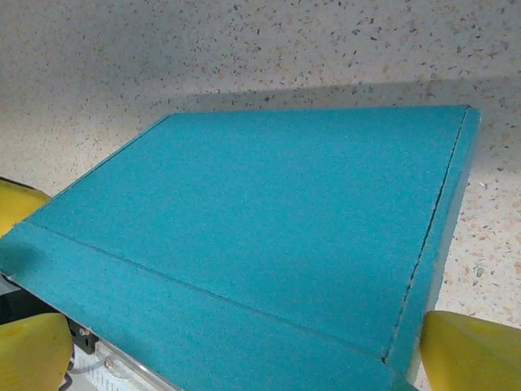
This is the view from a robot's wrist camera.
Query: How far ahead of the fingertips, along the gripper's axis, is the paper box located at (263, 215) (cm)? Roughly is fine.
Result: approx. 5 cm
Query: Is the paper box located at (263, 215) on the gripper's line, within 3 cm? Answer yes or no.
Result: yes
